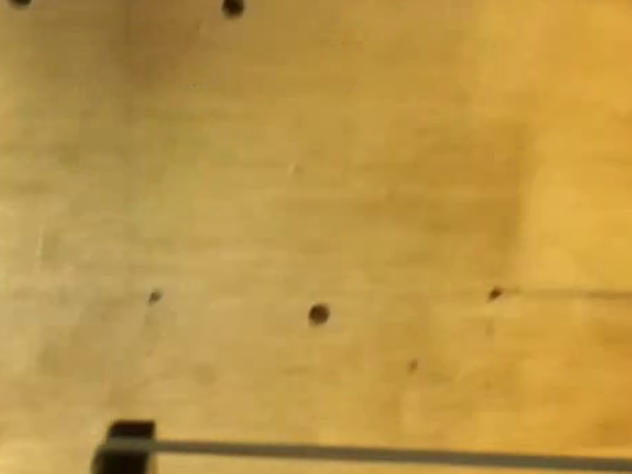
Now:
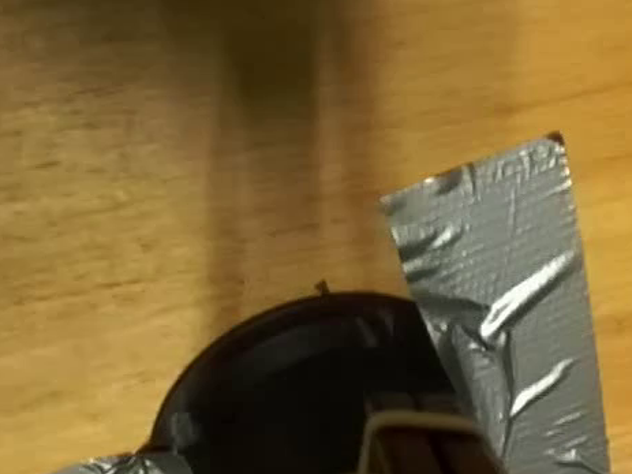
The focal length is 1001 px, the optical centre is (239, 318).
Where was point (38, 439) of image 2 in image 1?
out of view
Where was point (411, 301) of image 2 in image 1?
out of view
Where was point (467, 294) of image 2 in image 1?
out of view
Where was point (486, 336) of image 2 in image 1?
out of view
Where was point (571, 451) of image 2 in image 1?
out of view
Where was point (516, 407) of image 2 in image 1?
out of view
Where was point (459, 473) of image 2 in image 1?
on the gripper
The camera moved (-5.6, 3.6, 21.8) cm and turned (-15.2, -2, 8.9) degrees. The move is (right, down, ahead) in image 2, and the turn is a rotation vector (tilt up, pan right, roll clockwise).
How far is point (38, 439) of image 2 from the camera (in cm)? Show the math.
Same point in image 1: out of view, so can't triangulate
Depth ~ 27.8 cm
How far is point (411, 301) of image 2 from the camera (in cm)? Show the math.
Same point in image 1: out of view, so can't triangulate
Depth ~ 27.6 cm
